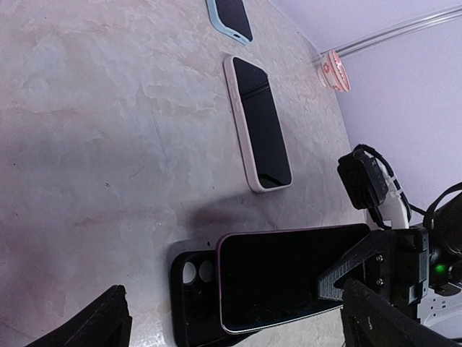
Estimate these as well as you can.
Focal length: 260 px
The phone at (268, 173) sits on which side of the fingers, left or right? Right!
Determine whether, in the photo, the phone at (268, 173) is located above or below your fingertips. In the photo, the phone at (268, 173) is above the fingertips.
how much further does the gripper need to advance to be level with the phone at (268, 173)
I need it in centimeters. Estimated 16.6 centimeters.
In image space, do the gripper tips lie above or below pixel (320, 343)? The gripper tips appear above pixel (320, 343) in the photo.
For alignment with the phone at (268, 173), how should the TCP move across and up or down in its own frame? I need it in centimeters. Shift 3.7 centimeters to the right and 2.3 centimeters down.
